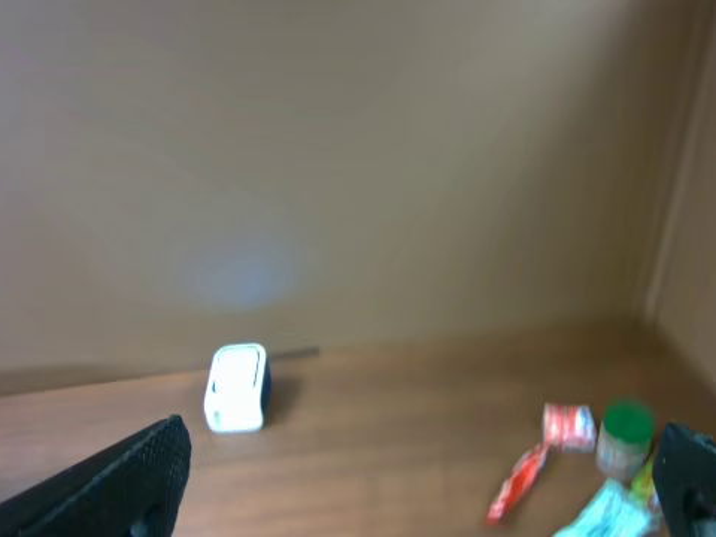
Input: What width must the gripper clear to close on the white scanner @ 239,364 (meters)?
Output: 0.096 m
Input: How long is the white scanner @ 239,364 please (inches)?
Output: 5.6 in
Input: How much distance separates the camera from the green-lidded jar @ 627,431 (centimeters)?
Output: 66.2 cm
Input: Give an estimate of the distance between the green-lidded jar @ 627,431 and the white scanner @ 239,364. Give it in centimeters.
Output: 60.9 cm
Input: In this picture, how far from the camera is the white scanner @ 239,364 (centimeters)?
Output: 80.8 cm
